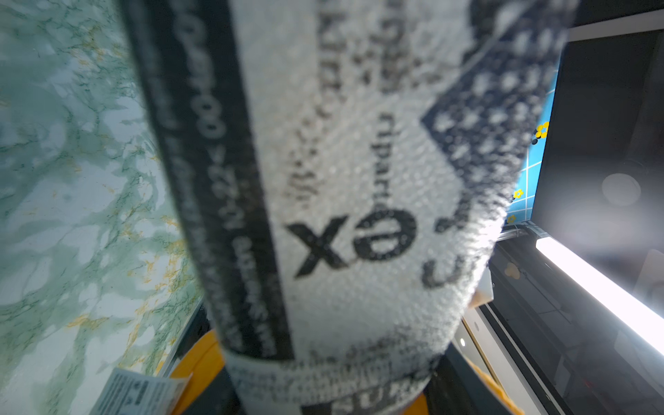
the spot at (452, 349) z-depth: 2.7 inches
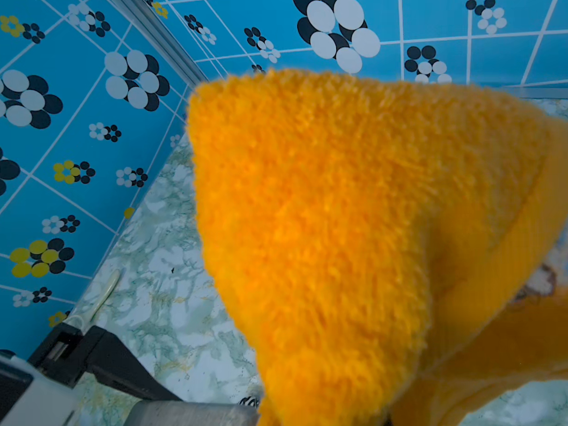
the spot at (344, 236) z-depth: 2.0 inches
